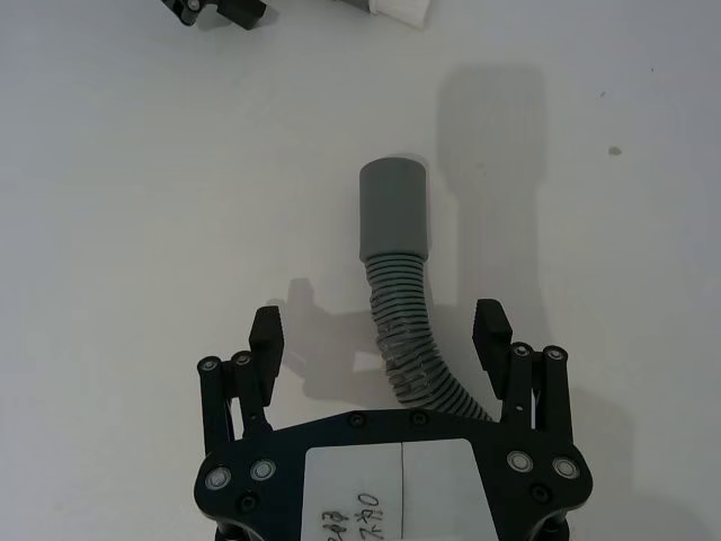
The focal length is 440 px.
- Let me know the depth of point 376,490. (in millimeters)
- 100 millimeters
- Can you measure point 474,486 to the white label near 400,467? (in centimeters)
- 1.7 centimeters
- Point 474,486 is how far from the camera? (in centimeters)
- 10.0 centimeters
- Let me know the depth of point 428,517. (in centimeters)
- 9.4 centimeters
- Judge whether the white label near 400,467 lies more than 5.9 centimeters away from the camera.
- Yes
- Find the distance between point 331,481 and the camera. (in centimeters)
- 10.2 centimeters
